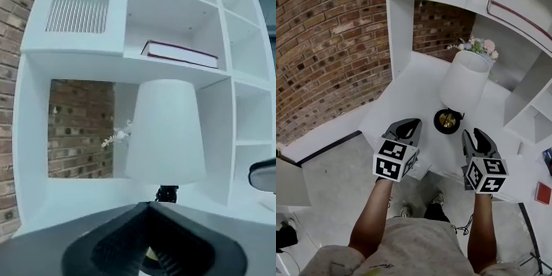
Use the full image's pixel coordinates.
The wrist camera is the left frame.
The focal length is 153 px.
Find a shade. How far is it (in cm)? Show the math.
Pixel: (164, 131)
Edges: (165, 79), (165, 184)
Span in the image = 184 - 79 = 105 px
True span: about 16.9 cm
Depth = focal length * true span / span in the image = 153 * 16.9 / 105 = 24.6 cm
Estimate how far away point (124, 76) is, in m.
0.57
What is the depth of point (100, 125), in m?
1.04
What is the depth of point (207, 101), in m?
0.65
